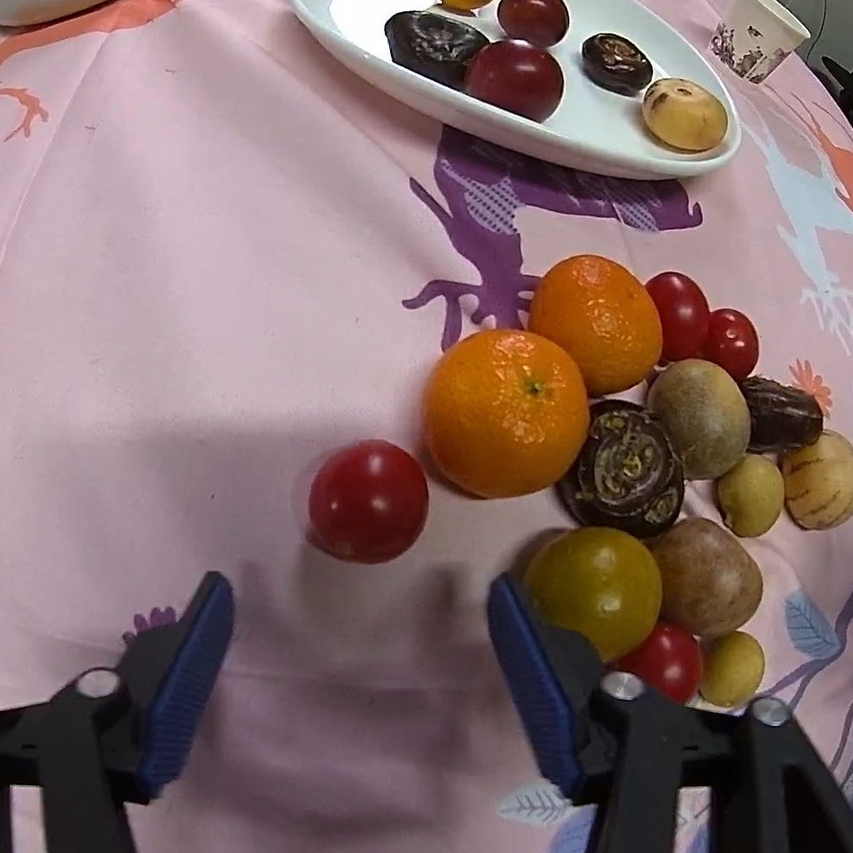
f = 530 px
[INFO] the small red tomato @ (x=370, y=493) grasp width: 0.030 m
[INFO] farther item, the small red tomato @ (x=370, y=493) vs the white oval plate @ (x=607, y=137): The white oval plate
